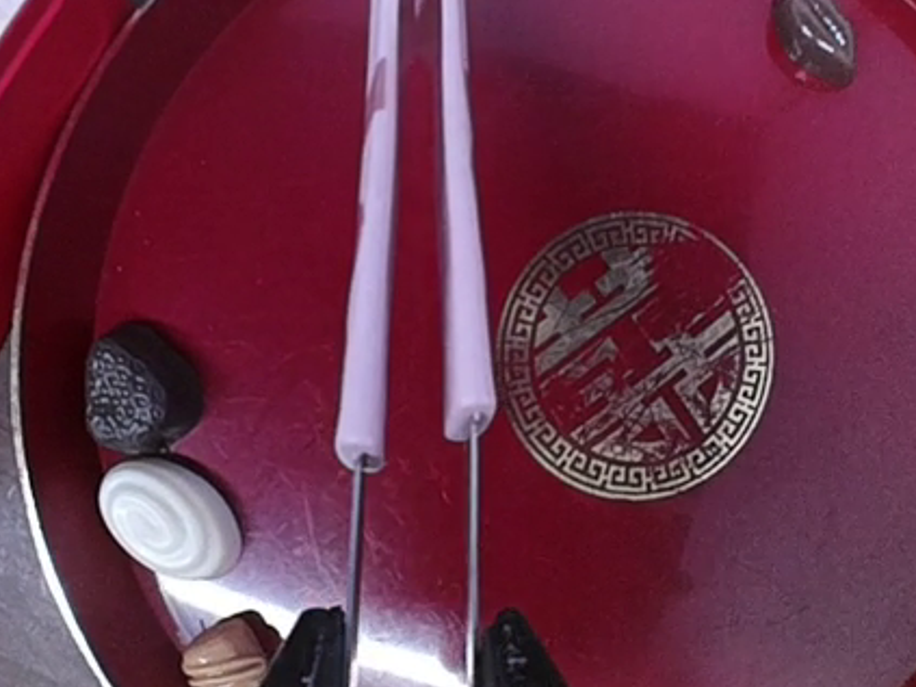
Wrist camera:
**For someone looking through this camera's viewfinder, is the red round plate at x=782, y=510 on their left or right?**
Right.

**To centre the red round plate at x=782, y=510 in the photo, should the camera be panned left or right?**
Right.

